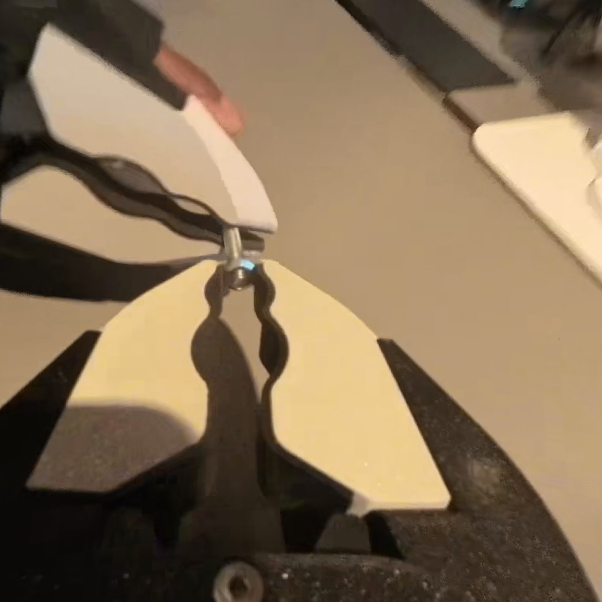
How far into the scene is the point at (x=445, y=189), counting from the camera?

about 29.8 centimeters

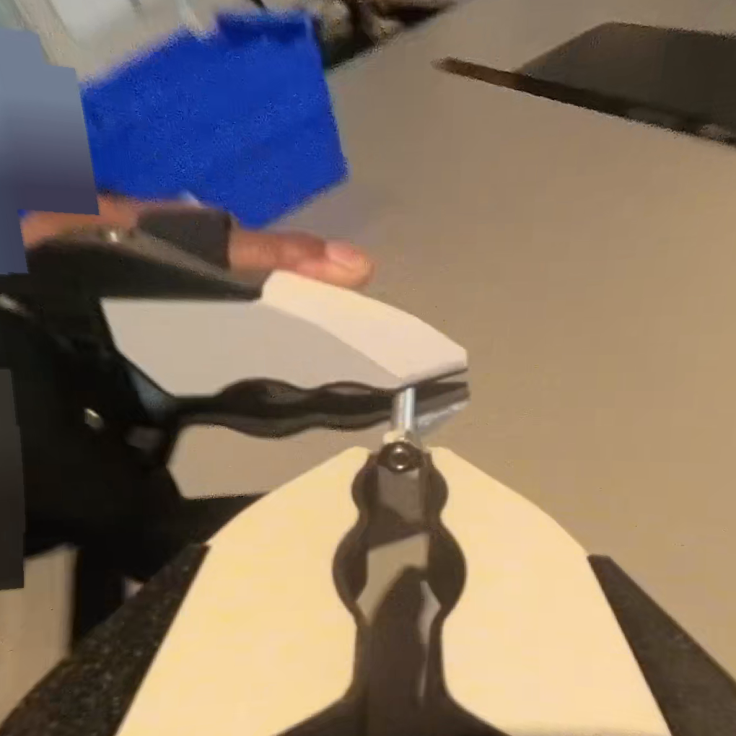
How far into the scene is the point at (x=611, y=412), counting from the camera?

about 22.1 centimeters

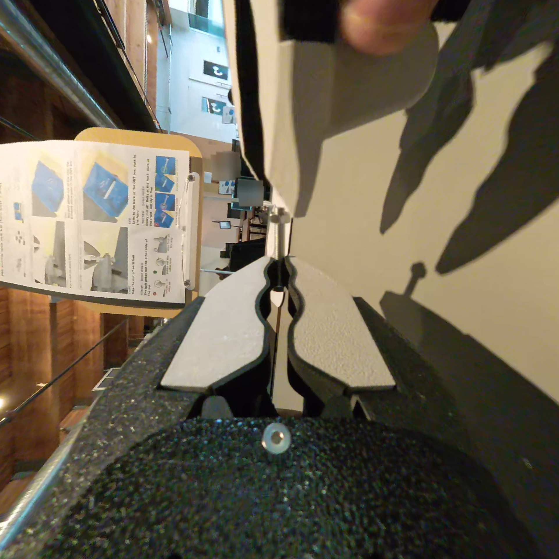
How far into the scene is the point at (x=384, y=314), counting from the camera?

about 16.0 centimeters

